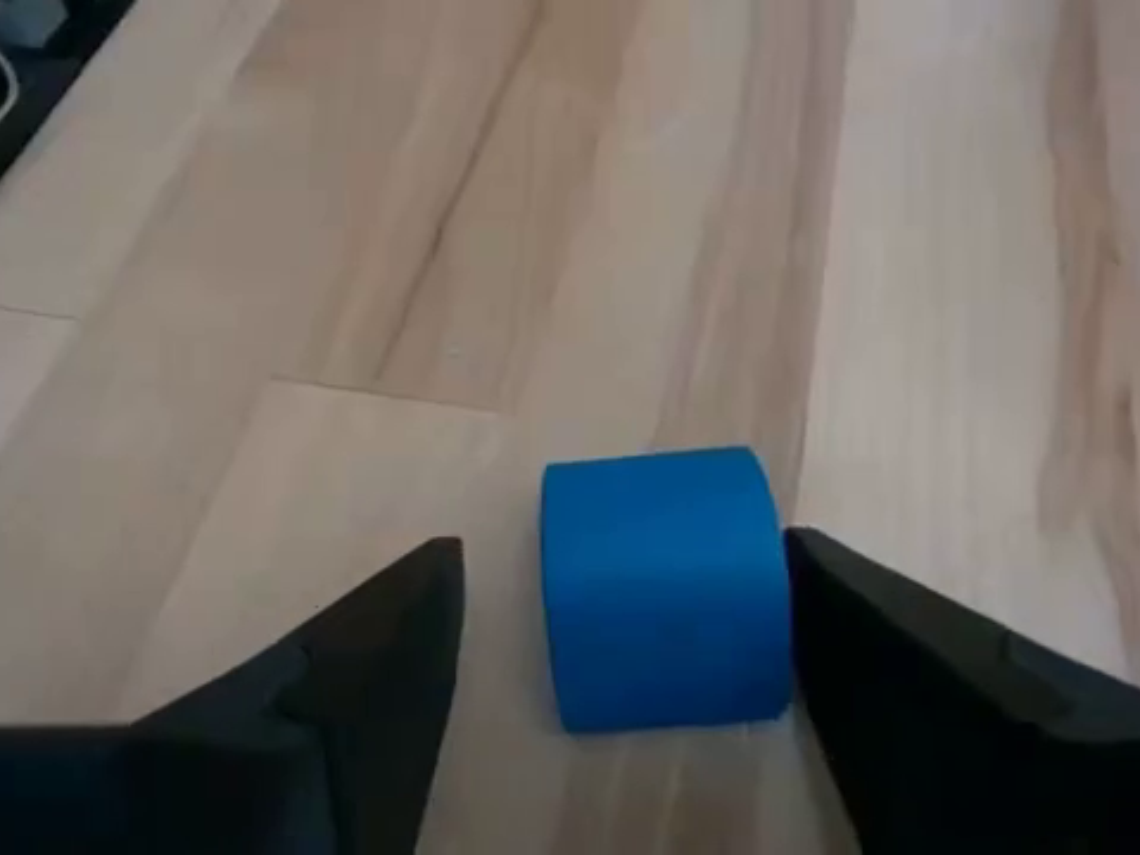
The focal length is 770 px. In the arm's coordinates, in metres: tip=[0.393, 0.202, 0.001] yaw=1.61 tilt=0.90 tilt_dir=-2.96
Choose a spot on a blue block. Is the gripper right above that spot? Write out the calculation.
Blue block: at (659, 583)
Where the gripper would land: (623, 563)
Offset right in the picture ≈ 0.005 m
Offset up in the picture ≈ -0.008 m
Picture right, in the arm's axes = (cos(yaw), sin(yaw)) = (cos(1.61), sin(1.61)) = (-0.039, 0.999)
Picture up, in the arm's axes = (-sin(yaw), cos(yaw)) = (-0.999, -0.039)
Move = offset right × picture right + offset up × picture up = 0.005 × (-0.039, 0.999) + (-0.008) × (-0.999, -0.039) = (0.008, 0.005) m
New position = tip + move = (0.393, 0.202) + (0.008, 0.005) = (0.401, 0.207) m
Distance to move = √(0.008² + 0.005²) = 0.009 m
Lined up (within 0.02 m)? 0.009 < 0.02, so yes
